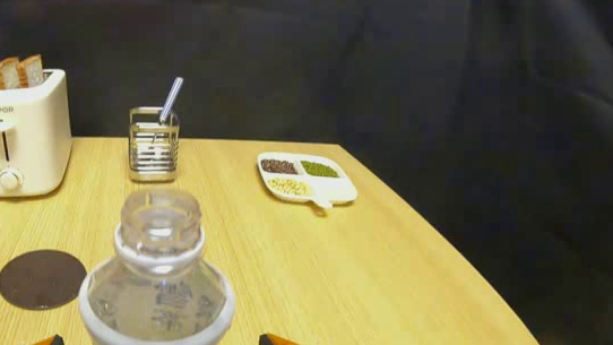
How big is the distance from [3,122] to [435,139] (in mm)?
877

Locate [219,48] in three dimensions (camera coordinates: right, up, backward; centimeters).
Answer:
(-14.7, 27.1, -65.5)

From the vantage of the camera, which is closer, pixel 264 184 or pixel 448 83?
pixel 264 184

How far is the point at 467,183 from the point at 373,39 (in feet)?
1.660

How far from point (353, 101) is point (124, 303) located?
2.429ft

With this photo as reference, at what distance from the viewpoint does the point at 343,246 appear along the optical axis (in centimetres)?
45.5

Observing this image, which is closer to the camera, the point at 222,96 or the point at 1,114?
the point at 1,114

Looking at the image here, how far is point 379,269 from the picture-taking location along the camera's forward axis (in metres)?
0.425

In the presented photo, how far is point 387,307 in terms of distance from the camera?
0.366 meters

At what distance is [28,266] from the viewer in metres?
0.276

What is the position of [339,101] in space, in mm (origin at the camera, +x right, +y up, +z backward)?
(78, 171, -783)

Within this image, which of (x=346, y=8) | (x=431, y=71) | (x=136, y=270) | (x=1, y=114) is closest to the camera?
(x=136, y=270)

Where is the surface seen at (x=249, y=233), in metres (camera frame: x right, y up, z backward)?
(-0.067, -0.085, -0.442)

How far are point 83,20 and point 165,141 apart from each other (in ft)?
1.080

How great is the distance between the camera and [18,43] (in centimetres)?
51.3

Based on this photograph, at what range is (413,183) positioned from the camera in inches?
36.63

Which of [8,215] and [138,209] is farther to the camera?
[8,215]

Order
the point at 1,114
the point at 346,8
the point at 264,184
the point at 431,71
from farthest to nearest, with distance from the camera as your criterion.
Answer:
the point at 431,71 > the point at 346,8 > the point at 264,184 > the point at 1,114

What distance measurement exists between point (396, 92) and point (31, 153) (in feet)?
2.355

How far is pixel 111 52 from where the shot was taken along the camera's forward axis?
23.22 inches

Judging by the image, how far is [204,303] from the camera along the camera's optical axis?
0.384 ft

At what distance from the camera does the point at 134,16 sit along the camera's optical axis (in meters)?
0.571

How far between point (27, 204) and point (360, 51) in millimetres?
685
